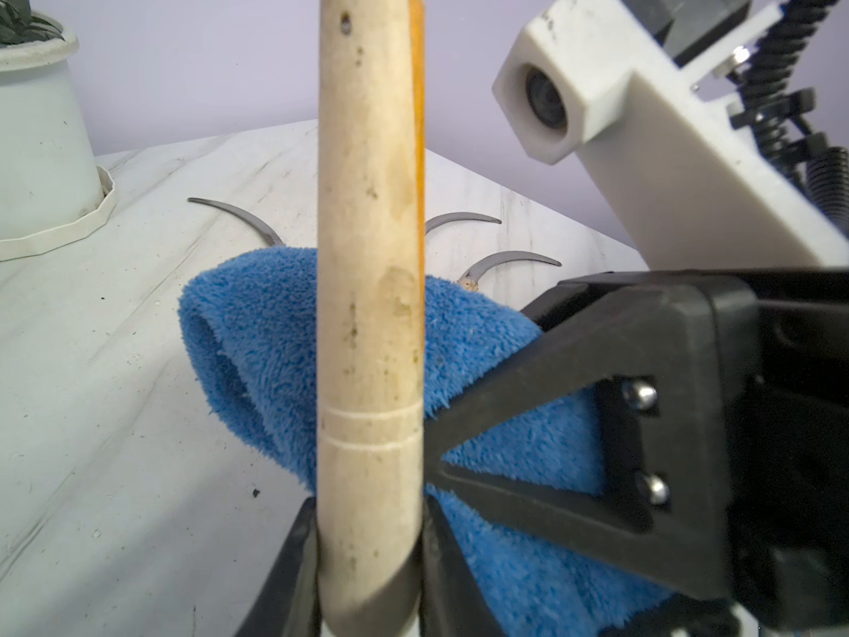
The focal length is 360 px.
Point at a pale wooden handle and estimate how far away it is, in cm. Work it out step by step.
Position in the image: (370, 317)
Edge pixels: (317, 319), (423, 319)
Span in the image = 423 - 317 = 106 px
Real span ≈ 2.0 cm
Distance = focal length · real span / span in the image = 360 · 2.0 / 106 = 6.8 cm
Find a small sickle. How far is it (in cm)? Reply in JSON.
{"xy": [512, 256], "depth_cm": 44.5}
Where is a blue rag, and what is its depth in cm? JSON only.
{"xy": [551, 592], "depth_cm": 9.3}
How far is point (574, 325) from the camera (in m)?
0.09
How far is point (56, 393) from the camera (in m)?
0.23
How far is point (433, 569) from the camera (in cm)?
6.2
